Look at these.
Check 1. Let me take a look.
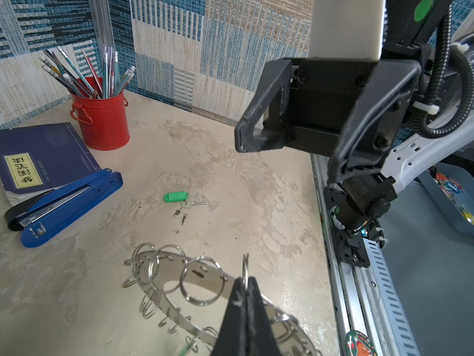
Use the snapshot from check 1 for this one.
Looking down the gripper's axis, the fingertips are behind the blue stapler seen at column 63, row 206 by 20 cm.
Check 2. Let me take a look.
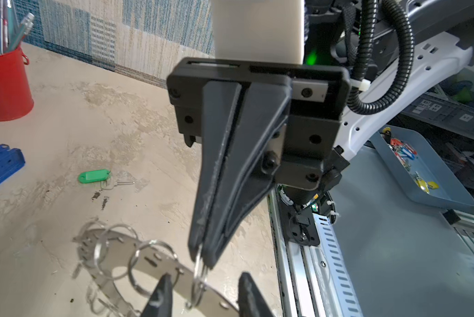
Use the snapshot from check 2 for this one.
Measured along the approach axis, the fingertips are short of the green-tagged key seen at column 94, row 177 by 27 cm.
